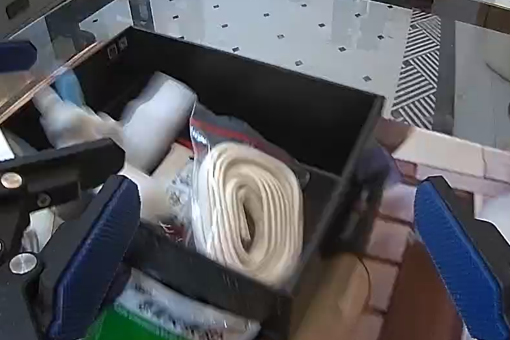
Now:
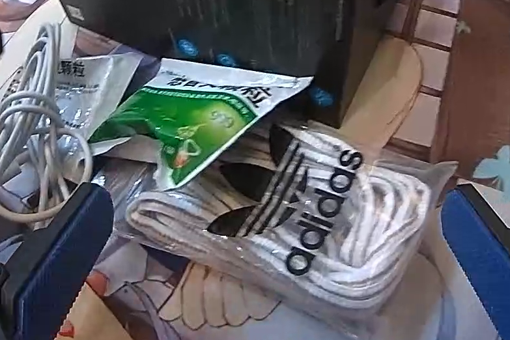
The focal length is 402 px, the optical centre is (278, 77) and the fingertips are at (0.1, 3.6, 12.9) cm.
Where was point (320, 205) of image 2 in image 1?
out of view
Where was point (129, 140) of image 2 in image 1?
out of view
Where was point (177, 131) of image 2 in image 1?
out of view
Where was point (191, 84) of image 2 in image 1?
[156, 314]
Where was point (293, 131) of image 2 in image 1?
out of view
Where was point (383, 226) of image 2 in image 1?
out of view
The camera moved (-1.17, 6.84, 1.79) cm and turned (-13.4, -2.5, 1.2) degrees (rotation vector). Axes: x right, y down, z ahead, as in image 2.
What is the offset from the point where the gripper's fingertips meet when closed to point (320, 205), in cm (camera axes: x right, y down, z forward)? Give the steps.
In image 1: out of view, so can't triangulate
Depth ~ 12.1 cm
Right of the camera ~ 1.3 cm
Down from the camera ~ 4.0 cm
Offset = (right, down, depth) - fingertips = (1.3, 4.0, 12.1) - (0.1, 3.6, 12.9) = (1.2, 0.4, -0.8) cm
Between the fingers? yes
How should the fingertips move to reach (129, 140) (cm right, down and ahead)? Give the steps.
In image 1: out of view, so can't triangulate
Depth ~ 14.7 cm
Right of the camera ~ -5.8 cm
Down from the camera ~ 2.5 cm
Offset = (right, down, depth) - fingertips = (-5.8, 2.5, 14.7) - (0.1, 3.6, 12.9) = (-5.9, -1.1, 1.8) cm
Between the fingers? no
